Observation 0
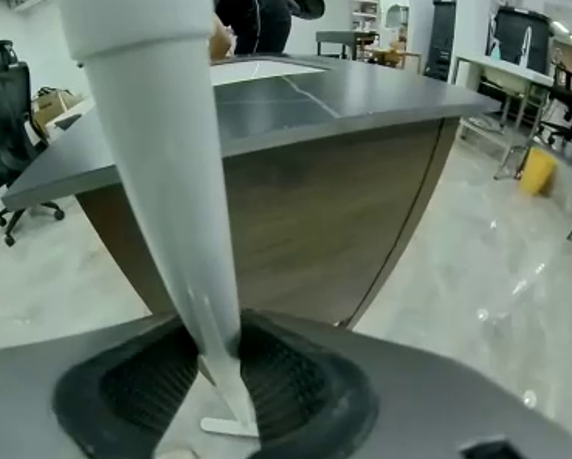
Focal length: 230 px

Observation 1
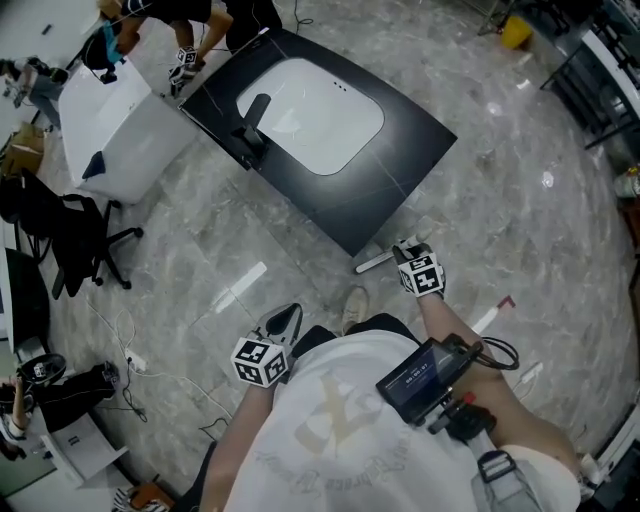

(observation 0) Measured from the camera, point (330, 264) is 373mm away.
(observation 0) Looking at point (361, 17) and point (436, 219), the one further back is point (361, 17).
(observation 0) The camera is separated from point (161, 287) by 242mm.
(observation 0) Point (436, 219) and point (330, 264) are 1124mm apart.
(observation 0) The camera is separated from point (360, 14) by 3661mm.
